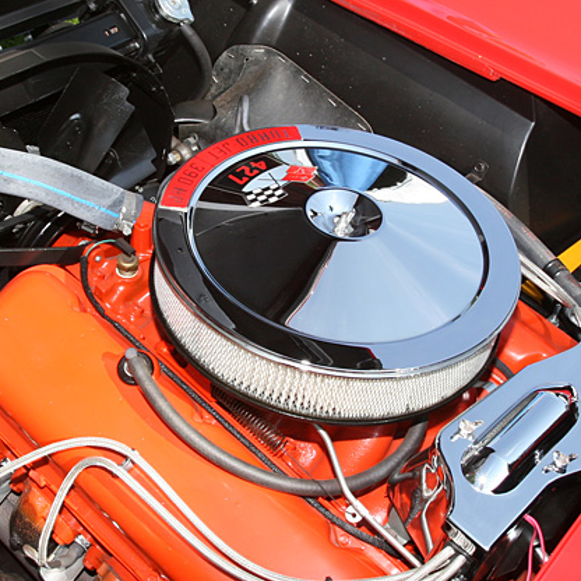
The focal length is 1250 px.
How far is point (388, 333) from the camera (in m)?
1.22
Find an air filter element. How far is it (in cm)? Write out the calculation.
Position in the image: (331, 273)
Edges: (157, 235), (511, 312)
Size in the image = √((511 − 157)² + (312 − 235)²) = 362 px
Physical size ≈ 36.5 cm
Depth = focal length × physical size ÷ size in the image = 1250 × 36.5 ÷ 362 = 126.0 cm
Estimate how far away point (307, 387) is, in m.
1.17
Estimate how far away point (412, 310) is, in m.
1.24
